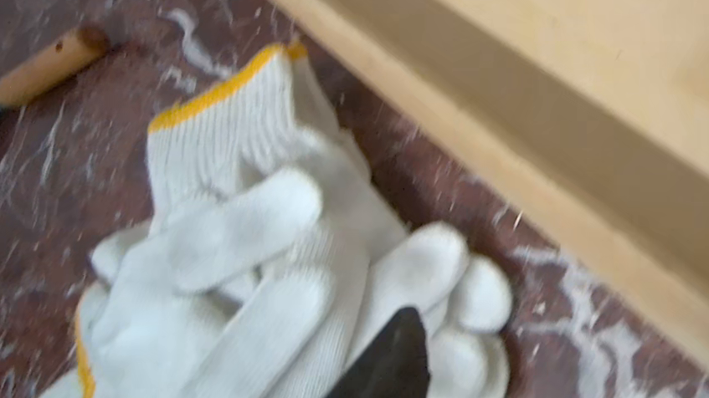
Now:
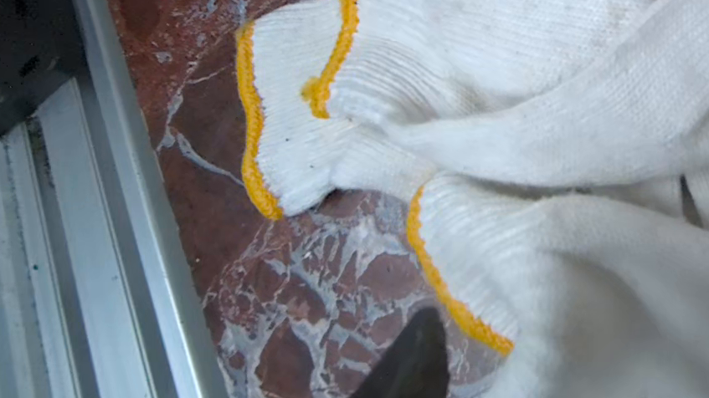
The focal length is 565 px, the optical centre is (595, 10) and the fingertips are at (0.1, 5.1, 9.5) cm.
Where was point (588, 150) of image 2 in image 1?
out of view
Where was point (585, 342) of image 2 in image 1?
out of view
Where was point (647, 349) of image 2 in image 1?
out of view
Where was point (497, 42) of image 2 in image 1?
[145, 390]
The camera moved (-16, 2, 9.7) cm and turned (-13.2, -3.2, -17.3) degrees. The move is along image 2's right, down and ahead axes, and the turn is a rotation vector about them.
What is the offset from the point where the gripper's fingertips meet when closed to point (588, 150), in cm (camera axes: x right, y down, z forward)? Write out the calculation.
Same point in image 1: out of view, so can't triangulate
Estimated depth ≈ 13.5 cm
Right of the camera ≈ -0.2 cm
Down from the camera ≈ 3.1 cm
Offset = (right, down, depth) - fingertips = (-0.2, 3.1, 13.5) - (0.1, 5.1, 9.5) = (-0.3, -2.0, 4.0) cm
Between the fingers? no
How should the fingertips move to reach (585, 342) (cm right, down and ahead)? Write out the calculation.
Same point in image 1: out of view, so can't triangulate
Estimated depth ≈ 12.4 cm
Right of the camera ≈ -0.2 cm
Down from the camera ≈ 6.8 cm
Offset = (right, down, depth) - fingertips = (-0.2, 6.8, 12.4) - (0.1, 5.1, 9.5) = (-0.3, 1.7, 2.9) cm
Between the fingers? no
